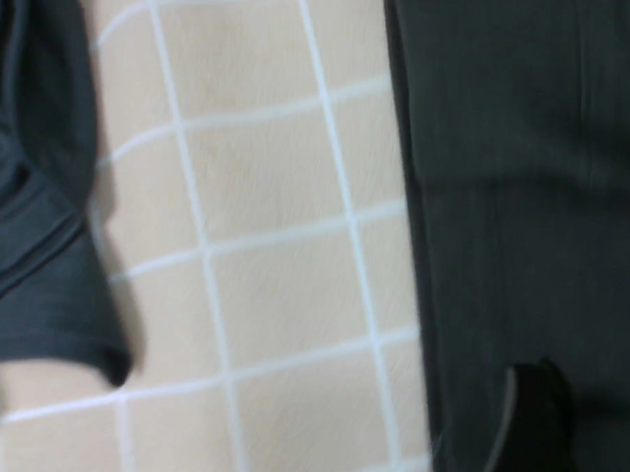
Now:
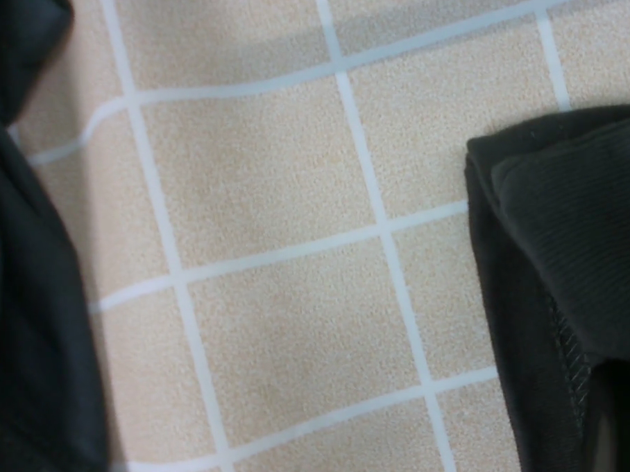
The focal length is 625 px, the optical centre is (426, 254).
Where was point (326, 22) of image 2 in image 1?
out of view
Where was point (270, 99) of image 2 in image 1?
out of view
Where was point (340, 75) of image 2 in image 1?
out of view
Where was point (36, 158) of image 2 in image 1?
out of view
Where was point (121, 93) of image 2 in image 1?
out of view
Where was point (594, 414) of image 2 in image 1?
on the gripper
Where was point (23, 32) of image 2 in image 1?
out of view
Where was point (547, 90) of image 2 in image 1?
out of view
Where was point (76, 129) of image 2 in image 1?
out of view
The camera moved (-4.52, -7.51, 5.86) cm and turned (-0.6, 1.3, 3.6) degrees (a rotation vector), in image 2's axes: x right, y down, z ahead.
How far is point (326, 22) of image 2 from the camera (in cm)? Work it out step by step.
In image 1: out of view, so can't triangulate
Depth ~ 13.8 cm
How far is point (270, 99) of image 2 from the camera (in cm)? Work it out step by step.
In image 1: out of view, so can't triangulate
Depth ~ 13.9 cm
